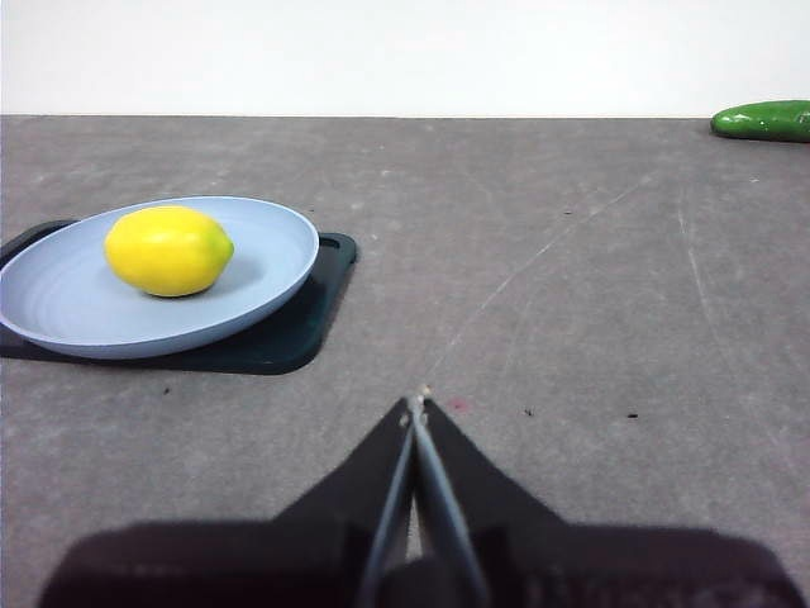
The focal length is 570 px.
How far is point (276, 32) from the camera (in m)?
0.688
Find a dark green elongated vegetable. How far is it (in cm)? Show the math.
Location: (762, 120)
Endpoints: (760, 103), (760, 139)
Size in pixels = 139 − 103 = 36 px
True size ≈ 3.8 cm
Distance = focal length × true size ÷ size in pixels = 570 × 3.8 ÷ 36 = 60.2 cm
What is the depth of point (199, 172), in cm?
58.3
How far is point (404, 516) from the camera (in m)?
0.107
